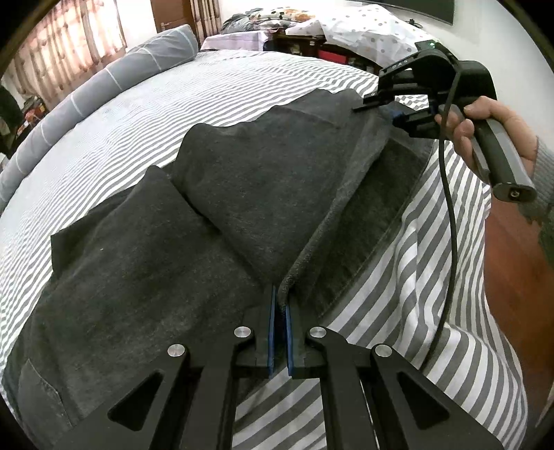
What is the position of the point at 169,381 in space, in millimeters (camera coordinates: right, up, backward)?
(-34, -46, -48)

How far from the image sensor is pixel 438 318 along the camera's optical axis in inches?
4.38

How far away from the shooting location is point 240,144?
16.5 cm

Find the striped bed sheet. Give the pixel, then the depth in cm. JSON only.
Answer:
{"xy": [156, 114], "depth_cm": 31.6}

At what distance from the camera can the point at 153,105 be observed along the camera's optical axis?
0.355 meters

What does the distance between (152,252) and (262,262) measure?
80 mm

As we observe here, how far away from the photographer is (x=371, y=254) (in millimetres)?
148

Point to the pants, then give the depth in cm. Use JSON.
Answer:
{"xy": [242, 194], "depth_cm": 14.3}

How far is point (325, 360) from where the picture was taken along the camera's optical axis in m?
0.063

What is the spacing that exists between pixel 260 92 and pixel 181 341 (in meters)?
0.380

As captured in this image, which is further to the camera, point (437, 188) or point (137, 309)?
point (437, 188)

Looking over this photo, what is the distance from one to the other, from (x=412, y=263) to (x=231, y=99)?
0.360 metres

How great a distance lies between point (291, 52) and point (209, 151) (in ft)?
6.362

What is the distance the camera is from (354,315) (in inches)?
5.14

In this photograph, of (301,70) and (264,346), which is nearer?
(264,346)

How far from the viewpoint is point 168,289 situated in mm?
126

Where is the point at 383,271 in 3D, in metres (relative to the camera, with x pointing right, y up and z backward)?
(0.080, -0.030, -0.145)

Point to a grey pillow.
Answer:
[114,80]

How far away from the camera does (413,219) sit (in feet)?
0.542

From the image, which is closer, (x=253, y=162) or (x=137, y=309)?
(x=137, y=309)
